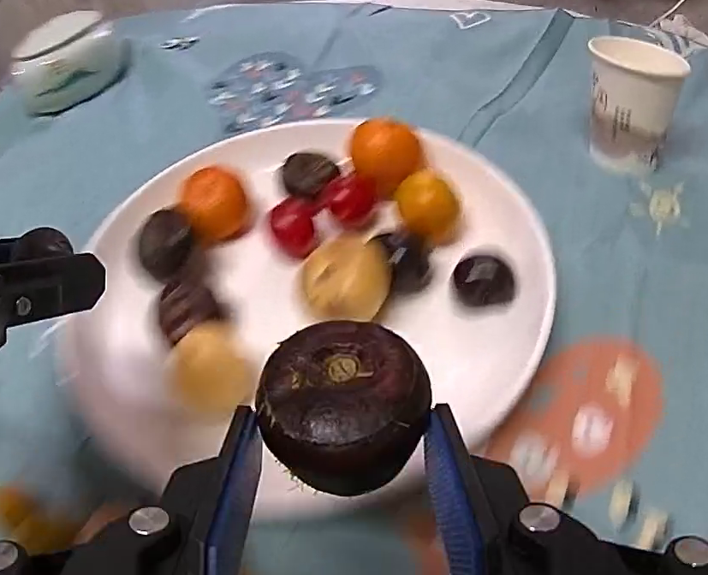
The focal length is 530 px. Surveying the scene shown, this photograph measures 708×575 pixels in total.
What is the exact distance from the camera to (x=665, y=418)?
20.9cm

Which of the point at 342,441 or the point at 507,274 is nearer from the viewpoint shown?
the point at 342,441

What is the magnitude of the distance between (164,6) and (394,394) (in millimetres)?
1296

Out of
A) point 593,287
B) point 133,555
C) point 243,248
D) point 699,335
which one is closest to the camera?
point 133,555

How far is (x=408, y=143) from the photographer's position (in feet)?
0.97

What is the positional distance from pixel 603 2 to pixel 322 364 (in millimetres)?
1077

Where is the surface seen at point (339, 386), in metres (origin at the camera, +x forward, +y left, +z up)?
(0.115, 0.003, -0.022)

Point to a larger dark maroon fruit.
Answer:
[343, 417]

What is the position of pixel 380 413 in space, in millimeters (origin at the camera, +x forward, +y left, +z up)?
(110, -6, -27)

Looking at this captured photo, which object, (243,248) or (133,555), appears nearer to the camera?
(133,555)

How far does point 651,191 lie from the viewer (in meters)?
0.31

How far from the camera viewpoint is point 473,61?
445mm

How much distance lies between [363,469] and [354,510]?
107 millimetres

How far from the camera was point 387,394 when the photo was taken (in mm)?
113

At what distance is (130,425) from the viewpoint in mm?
218

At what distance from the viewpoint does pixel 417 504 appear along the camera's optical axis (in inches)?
7.91

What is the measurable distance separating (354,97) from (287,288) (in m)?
0.22

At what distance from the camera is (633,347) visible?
0.776ft
